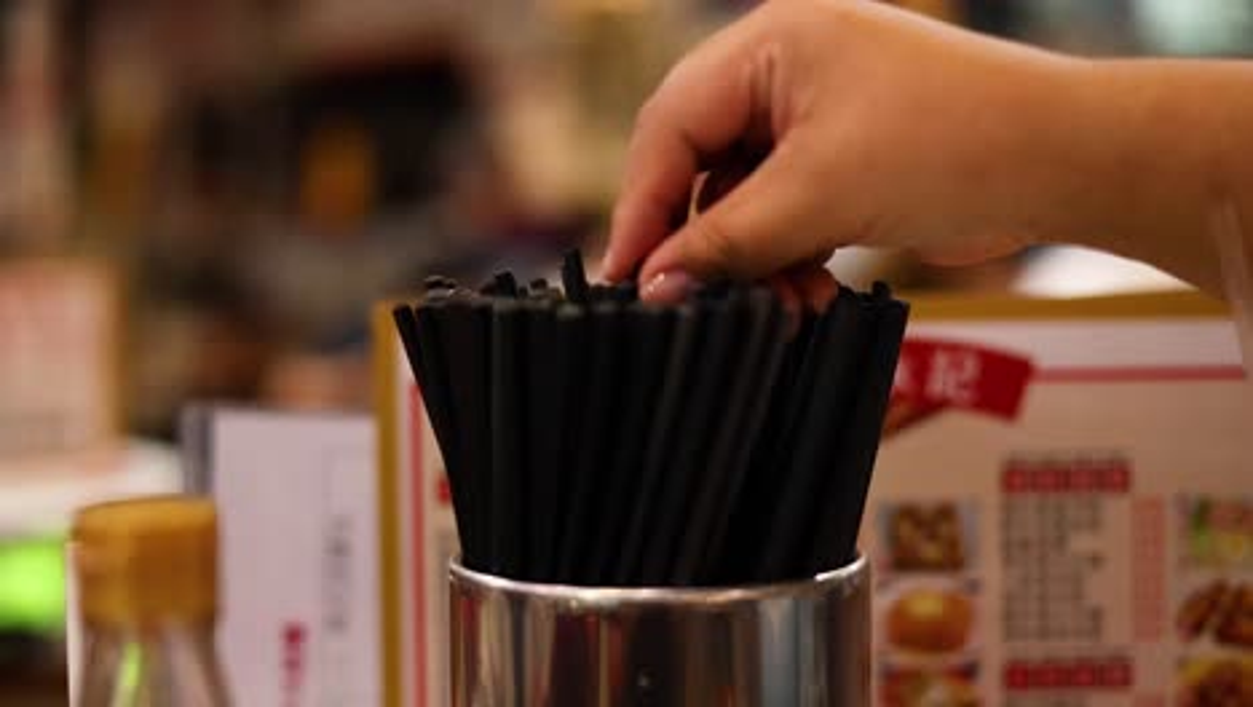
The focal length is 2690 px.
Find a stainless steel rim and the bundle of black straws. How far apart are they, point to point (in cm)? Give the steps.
Stainless steel rim: pixel (662, 593), depth ≈ 66.0 cm
Bundle of black straws: pixel (651, 429), depth ≈ 65.8 cm
Offset across the image ≈ 4.0 cm
Depth offset = 66.0 - 65.8 = 0.2 cm
Straight-line distance = sqrt(offset across the image^2 + depth offset^2) = sqrt(4.0^2 + 0.2^2) = 4.0 cm
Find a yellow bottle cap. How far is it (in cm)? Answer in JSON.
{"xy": [145, 561], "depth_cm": 64.3}
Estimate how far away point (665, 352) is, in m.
0.652
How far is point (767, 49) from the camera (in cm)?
77.2
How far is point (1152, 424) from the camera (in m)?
0.838
